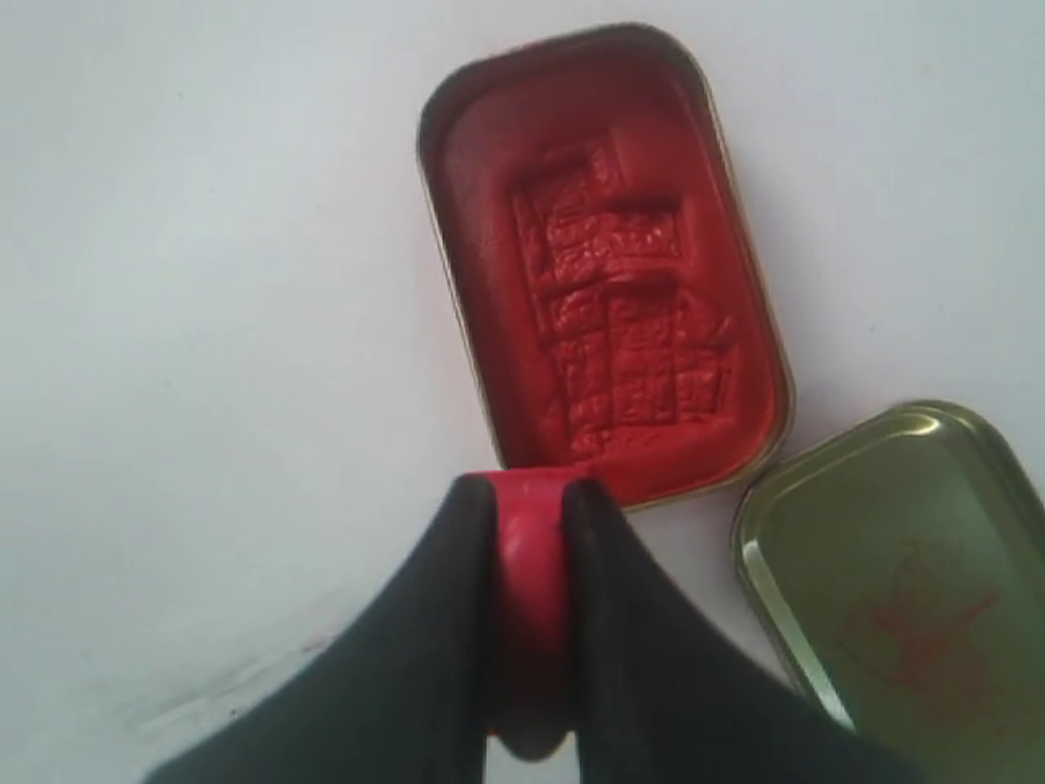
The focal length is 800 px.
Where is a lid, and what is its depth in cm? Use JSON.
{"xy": [604, 273], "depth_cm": 21.9}
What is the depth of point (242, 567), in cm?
23.8
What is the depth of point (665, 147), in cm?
21.9
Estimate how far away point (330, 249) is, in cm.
24.2
